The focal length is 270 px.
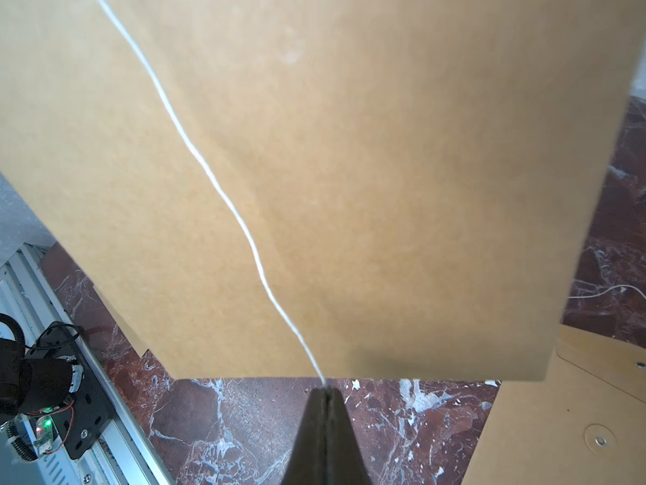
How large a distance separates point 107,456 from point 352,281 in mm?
473

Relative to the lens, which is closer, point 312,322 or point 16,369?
point 312,322

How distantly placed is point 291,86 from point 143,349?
1.498 feet

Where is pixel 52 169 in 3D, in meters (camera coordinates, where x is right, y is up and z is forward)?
(-0.088, 0.022, 0.089)

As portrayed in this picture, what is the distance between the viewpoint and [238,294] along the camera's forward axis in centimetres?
10.5

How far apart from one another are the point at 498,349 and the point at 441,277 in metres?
0.036

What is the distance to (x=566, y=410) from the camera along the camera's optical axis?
0.266 metres

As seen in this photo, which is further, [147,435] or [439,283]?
[147,435]

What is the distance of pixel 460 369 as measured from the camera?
0.103m

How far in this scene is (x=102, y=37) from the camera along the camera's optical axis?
0.216 feet

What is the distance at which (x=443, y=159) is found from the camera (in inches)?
2.56

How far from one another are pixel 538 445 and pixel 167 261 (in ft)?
1.171

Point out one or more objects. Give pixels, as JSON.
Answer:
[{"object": "thin white string", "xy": [217, 185]}]

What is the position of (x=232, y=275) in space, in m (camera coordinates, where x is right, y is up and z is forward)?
(-0.034, -0.011, 0.101)

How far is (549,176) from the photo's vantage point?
0.062 meters

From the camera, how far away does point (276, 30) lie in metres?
0.058

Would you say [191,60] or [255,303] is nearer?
[191,60]

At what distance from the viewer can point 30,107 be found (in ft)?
0.258
